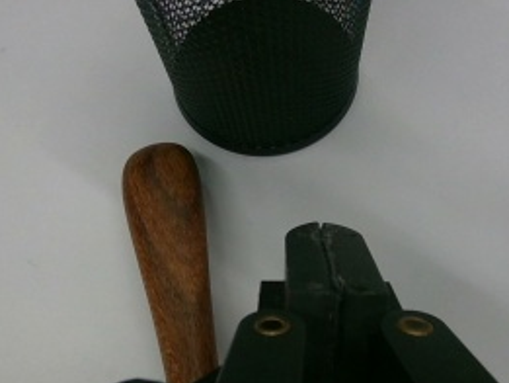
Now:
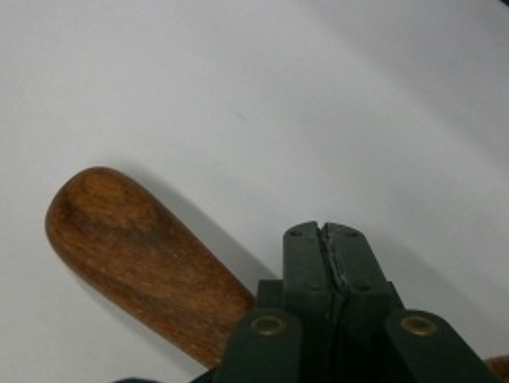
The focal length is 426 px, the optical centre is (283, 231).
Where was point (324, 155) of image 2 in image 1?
[95, 277]
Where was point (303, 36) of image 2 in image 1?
[74, 191]
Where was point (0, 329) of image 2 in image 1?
out of view
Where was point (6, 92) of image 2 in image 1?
out of view
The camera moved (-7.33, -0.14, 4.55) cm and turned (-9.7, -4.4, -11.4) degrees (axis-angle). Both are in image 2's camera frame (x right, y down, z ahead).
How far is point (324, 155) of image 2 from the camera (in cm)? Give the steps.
Match in image 1: (95, 277)
Lens distortion: small
With the camera's turn undone = (95, 277) rotated by (9.7, 4.4, 11.4) degrees = (134, 171)
Disparity in x = 134 - 324 = -190 px
Pixels from centre = 134 - 283 = -149 px
Depth = (focal length * move right - pixels from centre * move ahead) / disparity = (426 * (-7.33) - (-149) * 4.55) / (-190) = (-3122.58 - (-677.95)) / (-190) = -2444.63 / (-190) = 12.9 cm
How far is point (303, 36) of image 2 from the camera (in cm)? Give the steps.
Match in image 1: (74, 191)
Lens distortion: small
With the camera's turn undone = (74, 191) rotated by (9.7, 4.4, 11.4) degrees = (125, 81)
Disparity in x = 125 - 303 = -178 px
Pixels from centre = 125 - 283 = -158 px
Depth = (focal length * move right - pixels from centre * move ahead) / disparity = (426 * (-7.33) - (-158) * 4.55) / (-178) = (-3122.58 - (-718.9)) / (-178) = -2403.68 / (-178) = 13.5 cm
